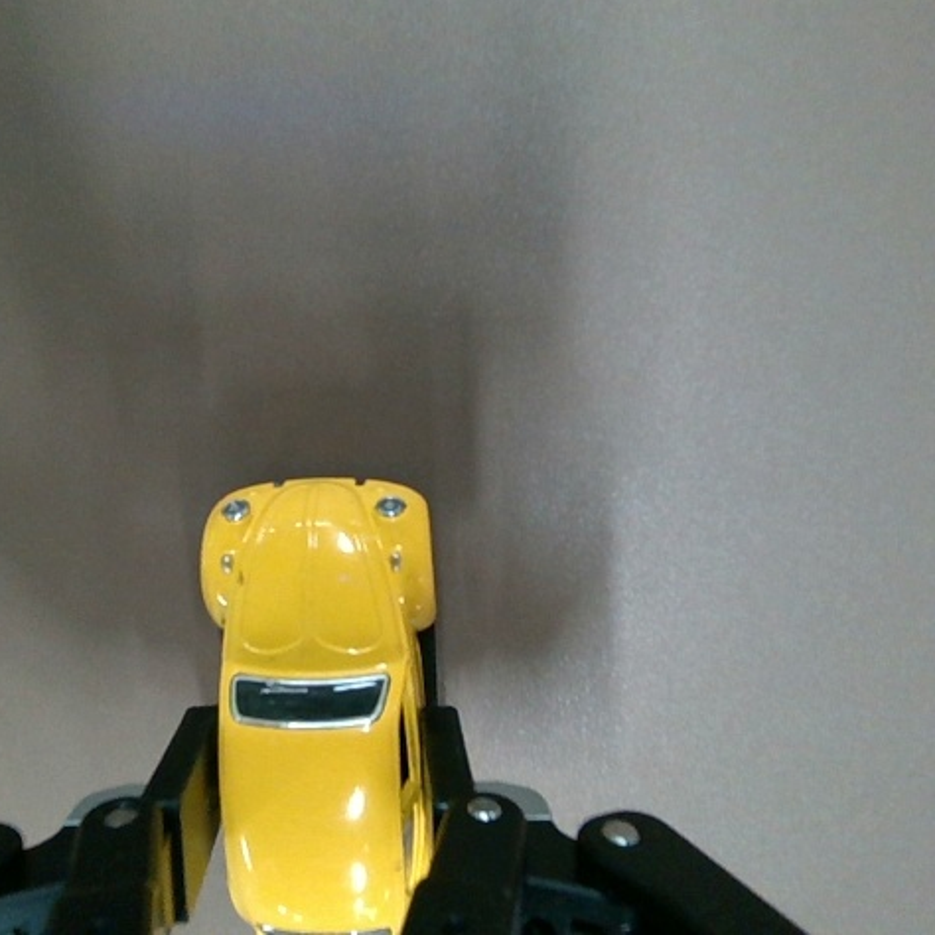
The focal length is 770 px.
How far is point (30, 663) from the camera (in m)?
0.175
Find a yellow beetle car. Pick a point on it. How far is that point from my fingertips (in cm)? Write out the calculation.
Where the fingertips would meet: pixel (323, 742), depth ≈ 16.4 cm
Yellow beetle car: pixel (318, 575), depth ≈ 13.6 cm
Forward = object depth − fingertip depth = 13.6 − 16.4 = -2.8 cm
Right of the fingertips ≈ 0.1 cm
Down from the fingertips ≈ -4.0 cm
Straight-line distance = √(forward² + right² + down²) = √((-2.8)² + 0.1² + (-4.0)²) = 4.9 cm
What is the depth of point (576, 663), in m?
0.164
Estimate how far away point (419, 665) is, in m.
0.151
